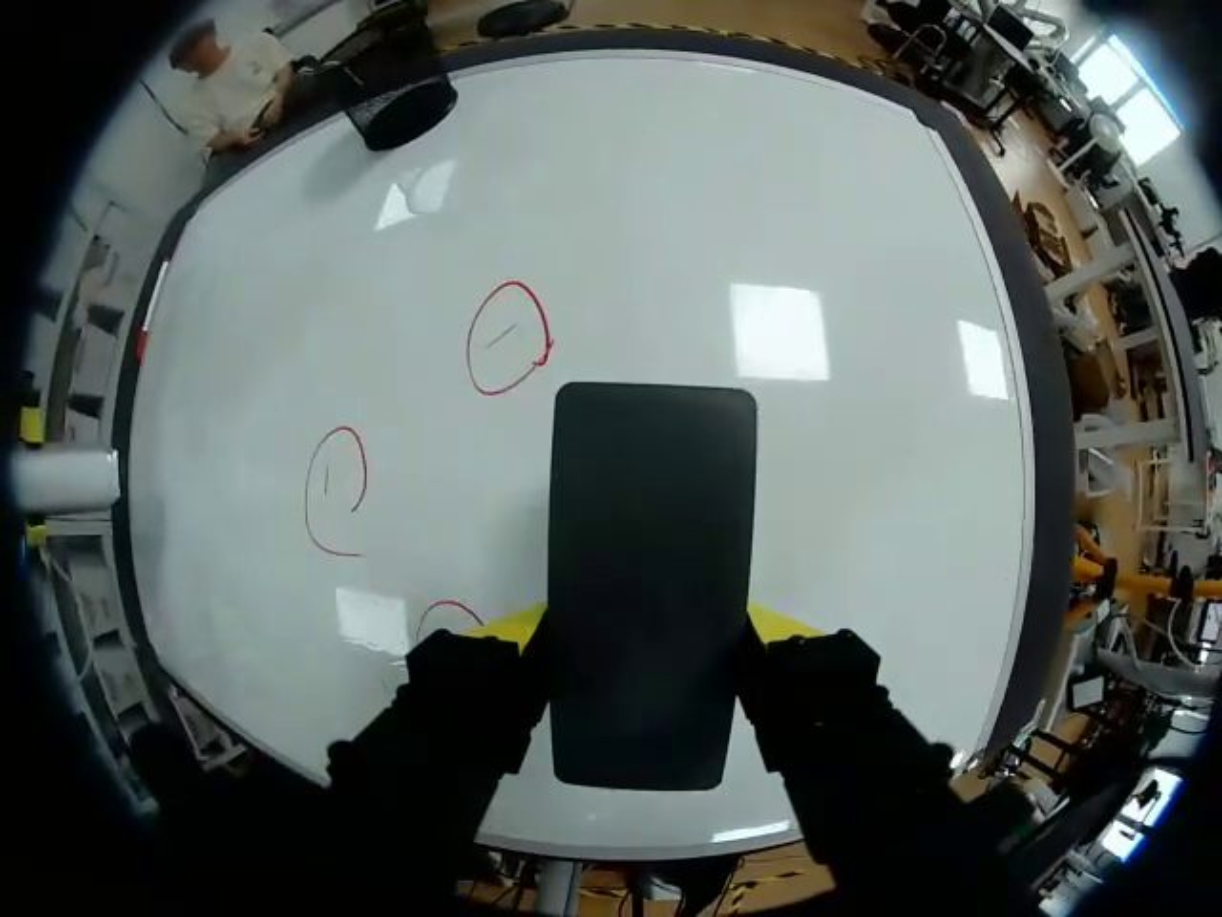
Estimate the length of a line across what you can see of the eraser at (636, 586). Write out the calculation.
True span ≈ 4.9 cm
Endpoints: (549, 582), (748, 592)
Apparent span = √((748 - 549)² + (592 - 582)²) = 199 px
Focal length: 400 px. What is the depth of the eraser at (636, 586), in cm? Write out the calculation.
Depth = focal length · true span / apparent span = 400 · 4.9 / 199 = 9.8 cm
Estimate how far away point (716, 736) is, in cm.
8.9
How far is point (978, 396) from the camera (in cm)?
18.1
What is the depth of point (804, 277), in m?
0.184
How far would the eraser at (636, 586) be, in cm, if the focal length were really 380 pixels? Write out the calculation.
Depth = focal length · true span / apparent span = 380 · 4.9 / 199 = 9.4 cm
